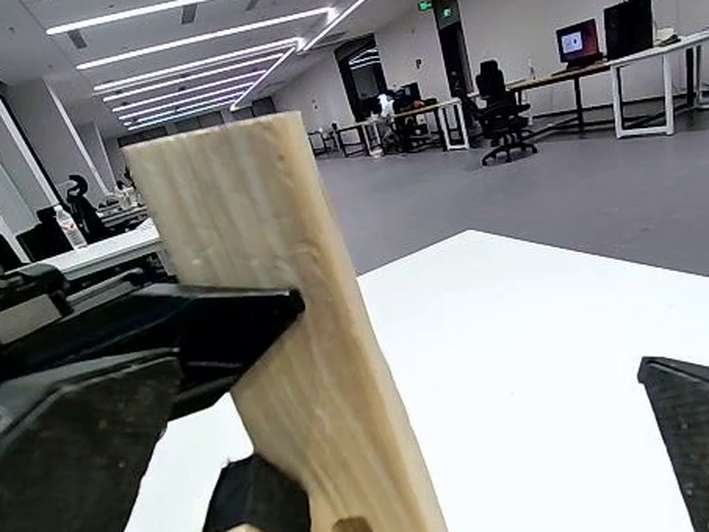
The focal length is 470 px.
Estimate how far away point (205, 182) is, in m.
0.100
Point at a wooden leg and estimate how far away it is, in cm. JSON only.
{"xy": [235, 196], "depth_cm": 10.0}
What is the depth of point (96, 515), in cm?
7.1
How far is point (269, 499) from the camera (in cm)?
11.1
